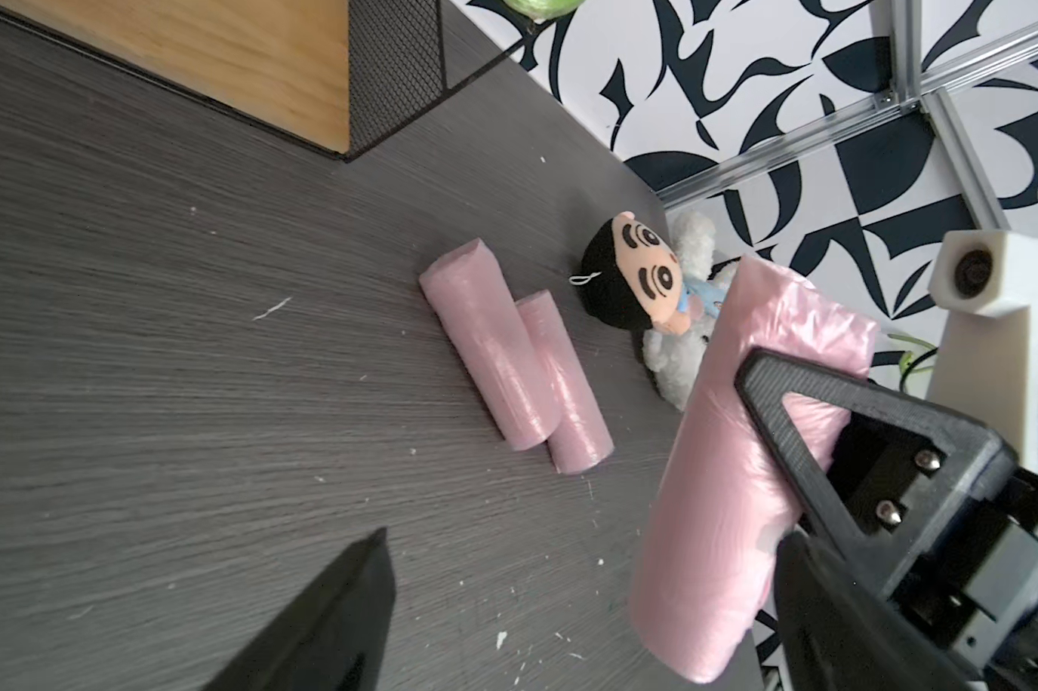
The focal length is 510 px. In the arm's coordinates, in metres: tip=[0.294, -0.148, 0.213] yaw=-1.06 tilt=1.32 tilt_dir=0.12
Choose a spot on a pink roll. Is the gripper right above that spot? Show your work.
Pink roll: at (724, 510)
Where the gripper would land: (121, 627)
Gap right in the image ~ 0.099 m
Gap up in the image ~ 0.031 m
Image right, in the arm's axes = (cos(yaw), sin(yaw)) = (cos(-1.06), sin(-1.06)) = (0.489, -0.872)
Image up, in the arm's axes = (-sin(yaw), cos(yaw)) = (0.872, 0.489)
Move = gap right * image right + gap up * image up = 0.099 * (0.489, -0.872) + 0.031 * (0.872, 0.489) = (0.075, -0.071) m
Target = tip + move = (0.294, -0.148) + (0.075, -0.071) = (0.369, -0.219) m
Distance to move = sqrt(0.075**2 + (-0.071)**2) = 0.103 m
Lined up (within 0.02 m)? 0.103 >= 0.02, so no
